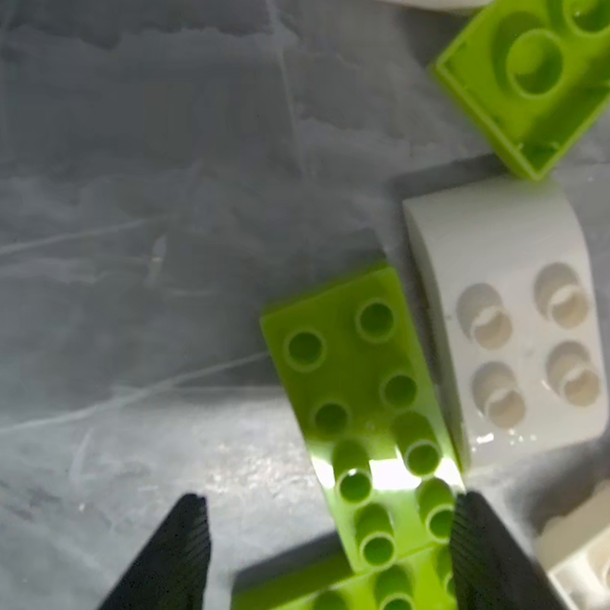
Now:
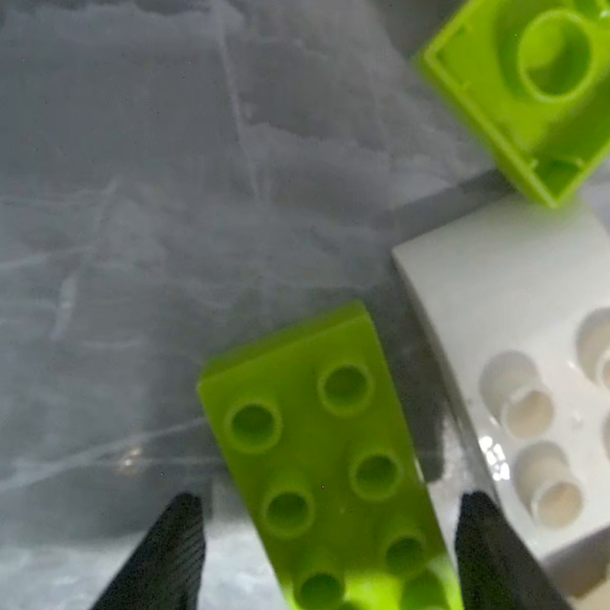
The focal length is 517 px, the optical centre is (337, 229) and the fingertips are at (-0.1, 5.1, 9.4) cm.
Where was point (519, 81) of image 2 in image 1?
[508, 84]
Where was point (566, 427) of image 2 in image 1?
[519, 353]
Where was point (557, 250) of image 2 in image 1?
[527, 214]
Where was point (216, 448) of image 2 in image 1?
[273, 372]
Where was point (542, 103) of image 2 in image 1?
[526, 100]
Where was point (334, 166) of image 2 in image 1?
[365, 151]
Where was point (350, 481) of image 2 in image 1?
[380, 396]
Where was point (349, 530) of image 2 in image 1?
[378, 437]
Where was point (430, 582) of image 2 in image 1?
[443, 486]
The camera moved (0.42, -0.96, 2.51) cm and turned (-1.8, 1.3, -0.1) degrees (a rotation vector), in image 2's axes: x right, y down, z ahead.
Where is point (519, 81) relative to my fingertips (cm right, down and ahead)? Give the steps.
Match in image 1: (508, 84)
Lens distortion: small
Without the rotation = (508, 84) rotated by (1.8, -1.3, 0.1) degrees = (497, 68)
Parallax in x = 497 − 519 = -22 px
Pixels from centre = 497 − 337 = 160 px
Depth = (focal length × move right − pixels from centre × move ahead) / parallax = (517 × 0.42 − 160 × 2.51) / (-22) = (217.14 − 401.6) / (-22) = -184.46 / (-22) = 8.4 cm
Right of the camera = (x − centre x) × depth / focal length = (519 − 337) × 8.4 / 517 = 3.0 cm
Down from the camera = (y − centre y) × depth / focal length = (81 − 229) × 8.4 / 517 = -2.4 cm
From the fingertips = (right, down, depth) − fingertips = (3.0, -2.4, 8.4) − (-0.1, 5.1, 9.4) = (3.1, -7.5, -1.0) cm
Would closing now pinch that exact spot? no
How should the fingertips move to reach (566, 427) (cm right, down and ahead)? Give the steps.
Match in image 1: (519, 353)
Lens distortion: small
Without the rotation = (519, 353) rotated by (1.8, -1.3, 0.1) degrees = (505, 335)
Parallax in y = 335 − 427 = -92 px
Pixels from centre = 335 − 229 = 106 px
Depth = (focal length × move down − pixels from centre × move ahead) / parallax = (517 × (-0.96) − 106 × 2.51) / (-92) = (-496.32 − 266.06) / (-92) = -762.38 / (-92) = 8.3 cm
Right of the camera ≈ 3.7 cm
Down from the camera ≈ 3.0 cm
From the fingertips = (right, down, depth) − fingertips = (3.7, 3.0, 8.3) − (-0.1, 5.1, 9.4) = (3.8, -2.1, -1.1) cm
Would closing now pinch that exact spot? no
